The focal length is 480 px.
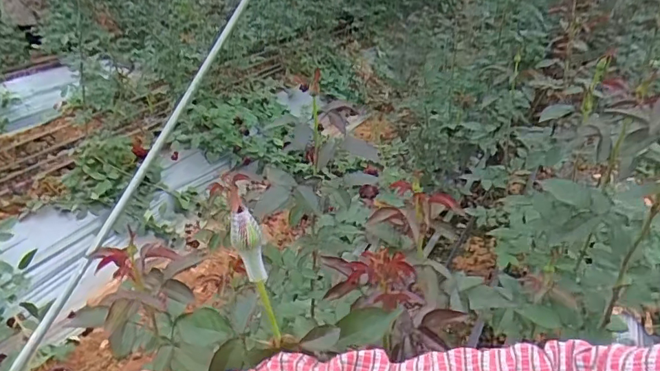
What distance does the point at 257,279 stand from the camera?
364 mm

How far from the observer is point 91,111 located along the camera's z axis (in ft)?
6.666

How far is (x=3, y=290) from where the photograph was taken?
4.670 ft

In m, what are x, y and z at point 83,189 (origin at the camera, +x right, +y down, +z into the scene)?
(-0.944, 0.017, 1.830)

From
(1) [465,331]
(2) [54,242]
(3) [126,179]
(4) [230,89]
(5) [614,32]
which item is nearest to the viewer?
(1) [465,331]

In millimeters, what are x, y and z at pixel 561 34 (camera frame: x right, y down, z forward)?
(556, -363, 1150)

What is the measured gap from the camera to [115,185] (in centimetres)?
187.7

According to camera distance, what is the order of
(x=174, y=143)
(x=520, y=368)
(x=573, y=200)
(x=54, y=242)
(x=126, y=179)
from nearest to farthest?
(x=520, y=368) → (x=573, y=200) → (x=54, y=242) → (x=126, y=179) → (x=174, y=143)

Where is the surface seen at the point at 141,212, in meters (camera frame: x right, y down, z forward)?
(-0.747, 0.108, 1.900)

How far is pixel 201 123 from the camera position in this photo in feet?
7.473

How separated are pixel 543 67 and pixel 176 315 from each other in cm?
106.7

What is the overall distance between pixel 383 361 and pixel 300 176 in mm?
1942

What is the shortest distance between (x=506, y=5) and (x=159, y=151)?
146.2 cm

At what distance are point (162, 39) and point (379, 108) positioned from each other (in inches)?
47.76

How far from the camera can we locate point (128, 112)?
195.5cm

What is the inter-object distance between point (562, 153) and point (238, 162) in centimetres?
176.0

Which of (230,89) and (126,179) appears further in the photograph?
(230,89)

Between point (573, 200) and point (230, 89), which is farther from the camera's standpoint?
point (230, 89)

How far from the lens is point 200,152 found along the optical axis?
226.3cm

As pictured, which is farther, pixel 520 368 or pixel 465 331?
pixel 465 331

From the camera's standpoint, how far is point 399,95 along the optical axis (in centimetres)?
207.6

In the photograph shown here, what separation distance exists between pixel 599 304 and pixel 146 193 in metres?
1.742

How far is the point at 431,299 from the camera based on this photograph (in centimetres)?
50.6
